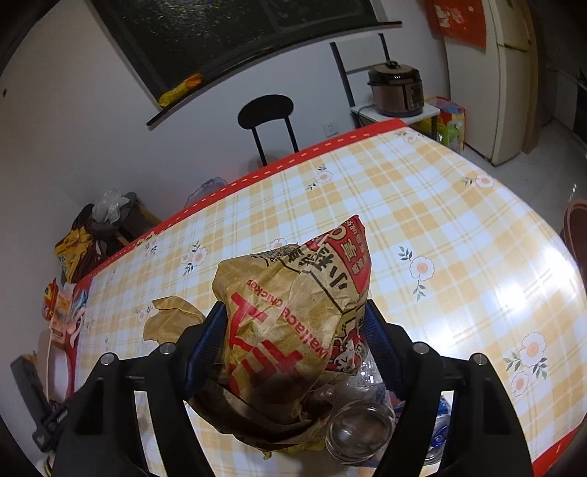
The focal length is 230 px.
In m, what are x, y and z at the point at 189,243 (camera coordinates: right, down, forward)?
(-0.206, -0.002, 0.419)

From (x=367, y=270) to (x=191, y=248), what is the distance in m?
0.38

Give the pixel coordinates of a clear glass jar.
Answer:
(358,428)

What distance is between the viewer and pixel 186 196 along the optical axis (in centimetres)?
125.1

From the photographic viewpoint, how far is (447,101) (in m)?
1.08

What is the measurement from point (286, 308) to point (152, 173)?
4.362 feet

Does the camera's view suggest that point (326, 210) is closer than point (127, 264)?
Yes

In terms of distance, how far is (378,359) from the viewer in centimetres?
8.4

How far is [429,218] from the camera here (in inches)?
10.01

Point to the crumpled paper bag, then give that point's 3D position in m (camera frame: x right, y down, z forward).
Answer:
(290, 316), at (-0.001, 0.029, 0.088)

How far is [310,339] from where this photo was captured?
0.09 m

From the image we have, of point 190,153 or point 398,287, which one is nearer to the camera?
point 398,287

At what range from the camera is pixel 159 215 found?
126.6cm

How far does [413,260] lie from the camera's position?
0.773 ft

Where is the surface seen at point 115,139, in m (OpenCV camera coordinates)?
(-0.957, -0.564, 0.837)

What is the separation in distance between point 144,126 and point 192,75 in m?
0.36

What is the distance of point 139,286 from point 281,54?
1164 millimetres

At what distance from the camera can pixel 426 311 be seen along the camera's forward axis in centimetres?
19.9

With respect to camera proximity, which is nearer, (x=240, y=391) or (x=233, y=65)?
(x=240, y=391)
